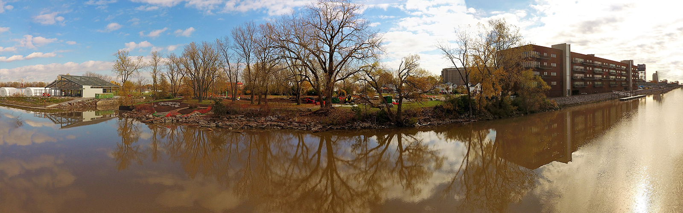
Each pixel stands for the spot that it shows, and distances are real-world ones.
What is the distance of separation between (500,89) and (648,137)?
10911 mm

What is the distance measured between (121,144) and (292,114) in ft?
39.1

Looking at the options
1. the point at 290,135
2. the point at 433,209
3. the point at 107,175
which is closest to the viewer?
the point at 433,209

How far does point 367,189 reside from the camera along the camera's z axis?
9.66m

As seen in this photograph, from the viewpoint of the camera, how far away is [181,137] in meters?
19.4

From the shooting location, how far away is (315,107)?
28.5 m

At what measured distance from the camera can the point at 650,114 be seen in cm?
3334

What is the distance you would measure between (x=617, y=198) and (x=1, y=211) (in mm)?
16815

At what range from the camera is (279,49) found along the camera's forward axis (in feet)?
82.3

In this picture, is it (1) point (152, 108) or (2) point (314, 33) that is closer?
(2) point (314, 33)

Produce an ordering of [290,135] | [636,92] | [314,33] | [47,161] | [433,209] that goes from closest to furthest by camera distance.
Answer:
[433,209], [47,161], [290,135], [314,33], [636,92]

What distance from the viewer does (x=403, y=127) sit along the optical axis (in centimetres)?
2408

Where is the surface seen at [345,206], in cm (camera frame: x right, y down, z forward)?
(11, 278, 835)

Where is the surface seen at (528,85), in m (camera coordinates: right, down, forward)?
(21.47, -2.43, 34.62)

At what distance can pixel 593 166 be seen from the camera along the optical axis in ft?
39.8

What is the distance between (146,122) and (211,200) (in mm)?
23434

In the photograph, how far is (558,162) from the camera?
42.6 feet

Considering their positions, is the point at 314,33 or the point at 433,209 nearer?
the point at 433,209

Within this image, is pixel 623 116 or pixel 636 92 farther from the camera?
pixel 636 92

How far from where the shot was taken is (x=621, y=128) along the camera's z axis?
23.0 meters

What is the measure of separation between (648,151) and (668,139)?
5641mm

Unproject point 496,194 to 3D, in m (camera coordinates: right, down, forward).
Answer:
(4.73, 2.70, 9.21)

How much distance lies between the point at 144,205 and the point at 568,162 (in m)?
15.7
